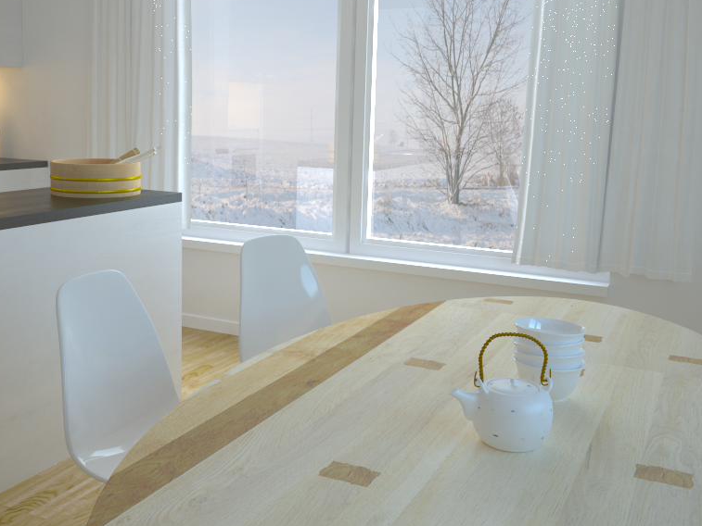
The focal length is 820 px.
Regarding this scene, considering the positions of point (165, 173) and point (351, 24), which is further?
point (165, 173)

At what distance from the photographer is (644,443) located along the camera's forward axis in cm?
160

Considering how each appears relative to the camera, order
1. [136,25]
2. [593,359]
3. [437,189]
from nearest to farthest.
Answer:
1. [593,359]
2. [437,189]
3. [136,25]

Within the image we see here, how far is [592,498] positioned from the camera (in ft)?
4.48

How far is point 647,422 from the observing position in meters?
1.70

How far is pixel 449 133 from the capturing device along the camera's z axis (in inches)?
165

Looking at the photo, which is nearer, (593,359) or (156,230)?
(593,359)

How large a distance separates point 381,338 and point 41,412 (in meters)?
1.43

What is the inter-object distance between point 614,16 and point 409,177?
127 centimetres

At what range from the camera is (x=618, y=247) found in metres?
3.78

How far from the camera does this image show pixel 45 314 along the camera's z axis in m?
2.90

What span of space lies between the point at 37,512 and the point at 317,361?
4.27 feet

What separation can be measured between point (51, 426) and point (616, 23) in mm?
2871

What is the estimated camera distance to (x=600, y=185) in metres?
3.73

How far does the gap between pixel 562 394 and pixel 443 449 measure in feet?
1.24

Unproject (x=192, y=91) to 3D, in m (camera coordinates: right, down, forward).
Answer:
(-0.94, -1.02, 4.78)

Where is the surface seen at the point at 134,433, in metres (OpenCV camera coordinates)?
(-0.57, 0.45, 2.15)

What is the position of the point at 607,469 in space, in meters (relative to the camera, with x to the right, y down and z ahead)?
(0.44, 0.36, 1.47)

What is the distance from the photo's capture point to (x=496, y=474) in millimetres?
1435

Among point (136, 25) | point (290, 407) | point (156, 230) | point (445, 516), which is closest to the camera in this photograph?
point (445, 516)

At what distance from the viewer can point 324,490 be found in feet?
4.42

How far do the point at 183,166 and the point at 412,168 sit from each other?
4.46 feet

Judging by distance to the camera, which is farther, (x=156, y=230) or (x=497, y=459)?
(x=156, y=230)
